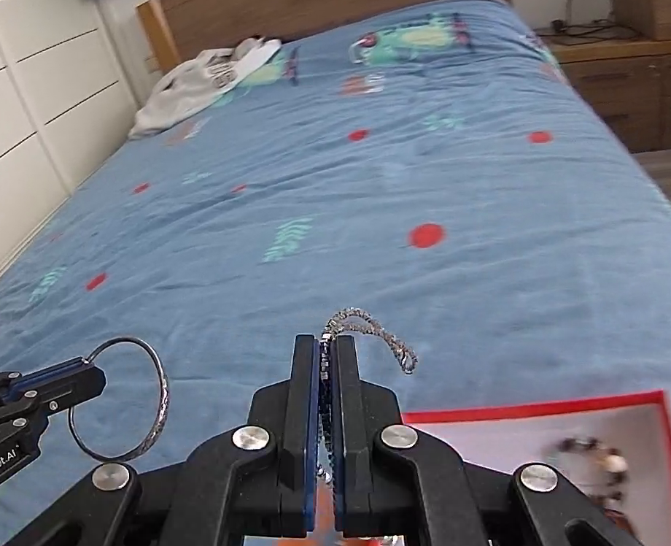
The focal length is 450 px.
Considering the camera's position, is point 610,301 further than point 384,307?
No

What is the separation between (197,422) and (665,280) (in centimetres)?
49.3

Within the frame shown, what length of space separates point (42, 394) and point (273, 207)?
1.850 feet

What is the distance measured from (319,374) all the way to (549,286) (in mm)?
379

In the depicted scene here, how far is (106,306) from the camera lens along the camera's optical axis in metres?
0.63

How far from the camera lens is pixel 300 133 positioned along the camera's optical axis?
0.96 meters

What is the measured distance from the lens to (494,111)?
0.79m

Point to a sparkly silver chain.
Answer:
(378, 330)

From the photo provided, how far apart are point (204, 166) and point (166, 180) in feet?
0.33

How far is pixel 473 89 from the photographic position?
914 millimetres

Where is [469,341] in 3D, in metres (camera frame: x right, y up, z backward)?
(0.124, -0.065, -0.403)

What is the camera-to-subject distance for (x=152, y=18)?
1683mm

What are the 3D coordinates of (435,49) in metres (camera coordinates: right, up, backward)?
(0.295, 0.643, -1.172)

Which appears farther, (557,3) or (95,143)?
(95,143)

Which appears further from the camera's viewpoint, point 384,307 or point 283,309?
point 283,309

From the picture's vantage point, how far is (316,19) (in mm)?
1602

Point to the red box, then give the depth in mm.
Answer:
[670,435], 231 mm

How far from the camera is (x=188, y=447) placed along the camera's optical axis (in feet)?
1.29

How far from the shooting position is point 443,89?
3.120ft
